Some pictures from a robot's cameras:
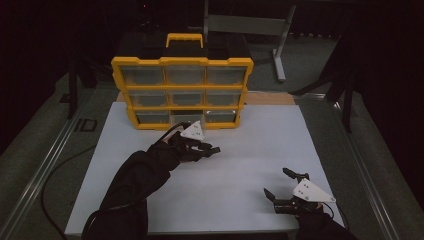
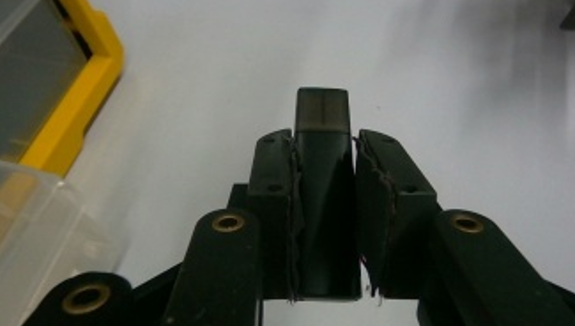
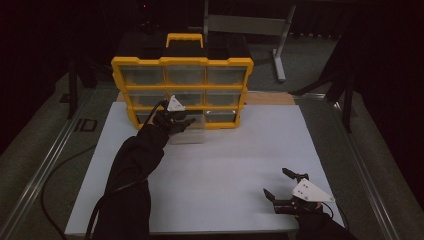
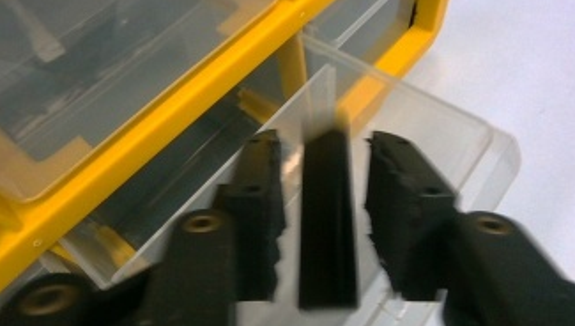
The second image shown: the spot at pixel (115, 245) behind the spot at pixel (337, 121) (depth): 14 cm
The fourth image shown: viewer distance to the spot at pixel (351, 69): 15 cm
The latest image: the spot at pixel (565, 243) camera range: 21 cm
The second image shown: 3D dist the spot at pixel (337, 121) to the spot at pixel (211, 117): 19 cm
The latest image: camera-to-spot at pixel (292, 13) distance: 15 cm
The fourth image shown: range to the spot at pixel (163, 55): 12 cm
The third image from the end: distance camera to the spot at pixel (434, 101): 28 cm
